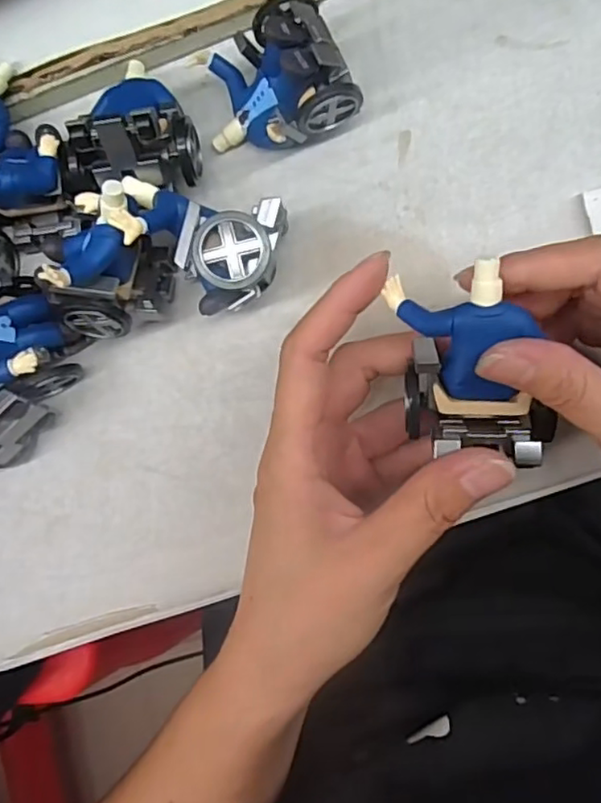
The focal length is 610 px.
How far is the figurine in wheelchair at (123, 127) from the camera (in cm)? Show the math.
Edge pixels: (62, 143), (201, 143)
Actual size ≈ 5.6 cm
Apparent size = 201 - 62 = 139 px
Distance = focal length × actual size / apparent size = 610 × 5.6 / 139 = 24.6 cm
